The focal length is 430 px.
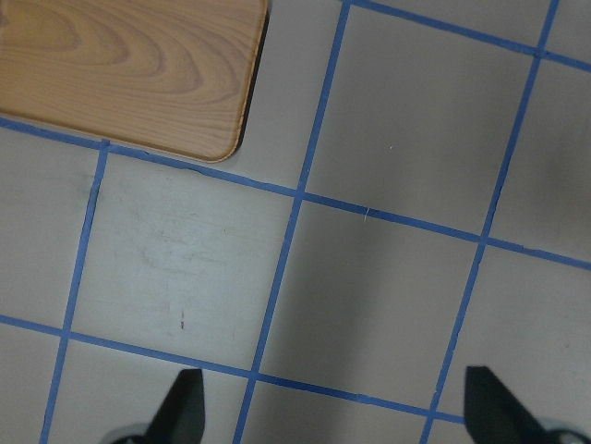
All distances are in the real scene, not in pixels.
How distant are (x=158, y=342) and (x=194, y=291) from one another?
80 mm

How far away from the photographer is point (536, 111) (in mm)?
530

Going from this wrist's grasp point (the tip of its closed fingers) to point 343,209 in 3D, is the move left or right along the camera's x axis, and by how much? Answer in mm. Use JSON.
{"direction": "right", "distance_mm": 42}

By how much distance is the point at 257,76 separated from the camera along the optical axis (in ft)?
1.682

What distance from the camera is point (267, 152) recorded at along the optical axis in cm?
52.2

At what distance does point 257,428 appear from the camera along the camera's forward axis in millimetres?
556

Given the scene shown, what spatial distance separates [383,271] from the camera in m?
0.542

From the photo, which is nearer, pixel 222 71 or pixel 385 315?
pixel 222 71

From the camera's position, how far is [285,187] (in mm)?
527

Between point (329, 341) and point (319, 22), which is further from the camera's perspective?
point (329, 341)

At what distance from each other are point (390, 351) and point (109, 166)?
16.55 inches

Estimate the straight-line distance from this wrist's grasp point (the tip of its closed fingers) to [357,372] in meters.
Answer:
0.421

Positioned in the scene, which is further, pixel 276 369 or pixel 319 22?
pixel 276 369

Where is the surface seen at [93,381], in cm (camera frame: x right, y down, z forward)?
(-26.1, 20.4, 54.1)

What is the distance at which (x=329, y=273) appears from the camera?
54.0 cm

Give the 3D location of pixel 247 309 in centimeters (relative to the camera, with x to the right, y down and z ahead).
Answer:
(-6.6, 11.2, 54.0)

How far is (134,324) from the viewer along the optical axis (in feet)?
1.760

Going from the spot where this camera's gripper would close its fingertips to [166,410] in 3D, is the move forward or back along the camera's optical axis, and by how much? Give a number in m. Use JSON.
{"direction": "back", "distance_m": 0.042}

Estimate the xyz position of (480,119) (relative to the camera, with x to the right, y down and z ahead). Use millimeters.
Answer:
(224, -125, 528)

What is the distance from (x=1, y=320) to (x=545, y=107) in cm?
72.6

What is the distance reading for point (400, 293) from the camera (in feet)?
1.790

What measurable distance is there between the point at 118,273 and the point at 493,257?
47.3 centimetres

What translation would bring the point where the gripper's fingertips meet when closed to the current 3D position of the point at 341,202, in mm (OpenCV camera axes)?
(40, -82, 371)

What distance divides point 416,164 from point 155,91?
1.078 ft

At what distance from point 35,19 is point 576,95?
65.8 centimetres
